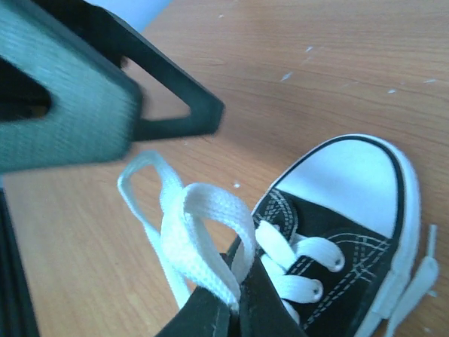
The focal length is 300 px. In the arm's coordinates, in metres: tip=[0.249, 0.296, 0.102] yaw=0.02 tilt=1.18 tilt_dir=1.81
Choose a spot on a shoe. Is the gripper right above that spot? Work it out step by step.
Shoe: at (334, 241)
Where the gripper would land: (318, 323)
Error right in the image ≈ 0.023 m
Error up in the image ≈ 0.025 m
Image right, in the arm's axes = (cos(yaw), sin(yaw)) = (cos(0.02), sin(0.02)) = (1.000, 0.020)
Image up, in the arm's axes = (-sin(yaw), cos(yaw)) = (-0.020, 1.000)
Move = error right × image right + error up × image up = 0.023 × (1.000, 0.020) + 0.025 × (-0.020, 1.000) = (0.022, 0.025) m
Target = tip + move = (0.249, 0.296) + (0.022, 0.025) = (0.271, 0.321) m
Length of the move = √(0.022² + 0.025²) = 0.033 m
Lined up (within 0.02 m)? 0.033 ≥ 0.02, so no
